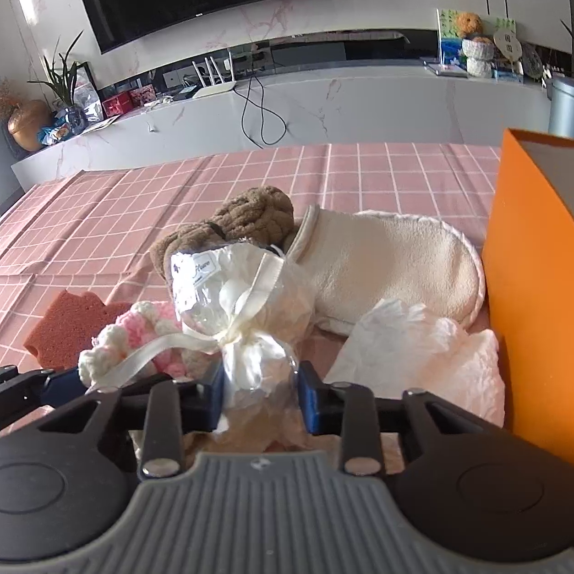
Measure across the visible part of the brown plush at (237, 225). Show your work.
Real span ≈ 12.0 cm
Opposite edges: (150, 255), (292, 207)
Span in pixels = sqrt((292 - 150)^2 + (255 - 207)^2) = 150 px
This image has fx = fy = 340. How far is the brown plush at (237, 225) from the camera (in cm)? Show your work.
Distance from the camera = focal length * real span / span in pixels = 340 * 12.0 / 150 = 27.2 cm
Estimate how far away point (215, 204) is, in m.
0.39
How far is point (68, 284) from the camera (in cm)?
34.4
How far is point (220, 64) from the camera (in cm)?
137.8
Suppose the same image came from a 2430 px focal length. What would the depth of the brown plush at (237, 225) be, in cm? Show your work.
Distance from the camera = focal length * real span / span in pixels = 2430 * 12.0 / 150 = 194.4 cm
